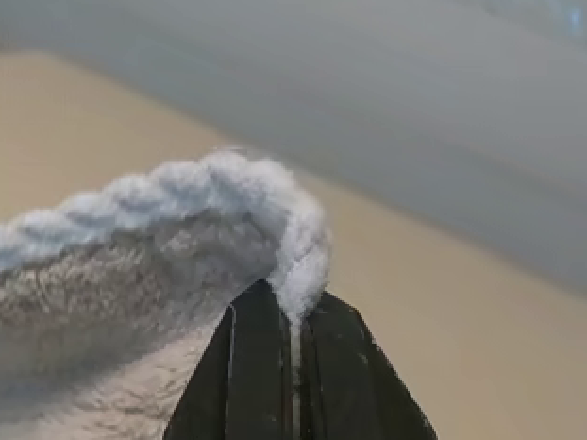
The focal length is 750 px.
Please tell me the depth of pixel (406, 363) as seen from the camera. Answer in a sentence.

From the look of it, pixel (406, 363) is 0.632 m from the camera.

Depth-wise, pixel (493, 80) or pixel (431, 306): which comes first? Answer in a sentence.

Of the two, pixel (493, 80) and pixel (431, 306), the one nearest the camera is pixel (431, 306).

Give me the direct distance from pixel (431, 306) to pixel (246, 36). Answer in a sentence.

The straight-line distance between pixel (431, 306) and pixel (246, 36) is 0.801 m.

I'm trying to tell which is farther from the camera, pixel (246, 36) or pixel (578, 348). Answer in a sentence.

Of the two, pixel (246, 36) and pixel (578, 348), the farther is pixel (246, 36).

Quick one: depth of pixel (572, 437)? Answer in a sentence.

From where the picture was taken, pixel (572, 437) is about 0.619 m away.

